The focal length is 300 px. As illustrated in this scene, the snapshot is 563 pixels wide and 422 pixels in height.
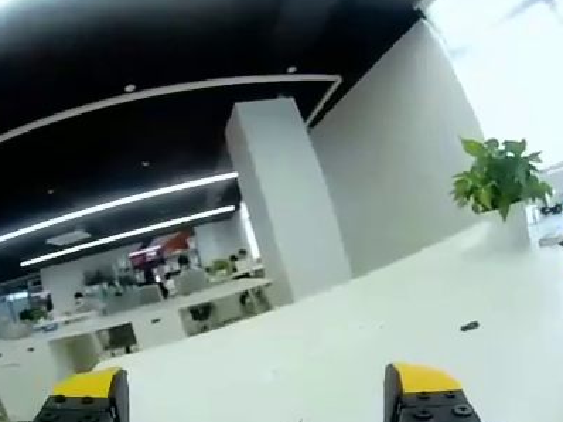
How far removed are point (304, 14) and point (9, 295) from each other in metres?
5.95

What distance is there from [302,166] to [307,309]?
2.41 meters

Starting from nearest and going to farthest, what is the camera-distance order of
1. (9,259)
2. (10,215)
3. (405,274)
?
(405,274), (10,215), (9,259)

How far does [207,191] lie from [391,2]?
3.88m

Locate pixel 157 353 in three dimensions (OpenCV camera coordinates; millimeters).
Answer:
(-383, 446, 807)

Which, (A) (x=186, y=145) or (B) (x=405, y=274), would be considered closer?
(B) (x=405, y=274)

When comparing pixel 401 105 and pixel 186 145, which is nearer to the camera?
pixel 401 105

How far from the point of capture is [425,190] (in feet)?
8.29

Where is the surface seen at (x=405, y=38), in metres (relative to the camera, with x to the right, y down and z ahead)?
(1.167, -1.581, 2.259)

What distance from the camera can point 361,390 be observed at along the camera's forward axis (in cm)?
34.2

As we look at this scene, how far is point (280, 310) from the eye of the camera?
101.6 centimetres

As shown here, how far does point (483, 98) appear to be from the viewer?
5.947ft

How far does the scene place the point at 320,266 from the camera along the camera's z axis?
3048mm

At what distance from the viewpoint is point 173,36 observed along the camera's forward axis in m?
1.90

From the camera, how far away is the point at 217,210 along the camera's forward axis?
16.078ft

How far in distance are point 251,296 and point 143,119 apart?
2350 millimetres

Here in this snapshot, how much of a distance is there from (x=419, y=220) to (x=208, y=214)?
11.012 ft

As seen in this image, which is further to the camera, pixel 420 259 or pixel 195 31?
pixel 195 31

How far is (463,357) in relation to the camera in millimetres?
319

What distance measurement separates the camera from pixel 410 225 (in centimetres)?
275.1

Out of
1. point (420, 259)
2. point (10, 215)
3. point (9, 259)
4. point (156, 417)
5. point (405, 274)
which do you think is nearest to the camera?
point (156, 417)

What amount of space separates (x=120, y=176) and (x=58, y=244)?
1859 mm

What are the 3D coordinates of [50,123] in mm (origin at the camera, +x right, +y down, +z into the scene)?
(-2250, -928, 2230)
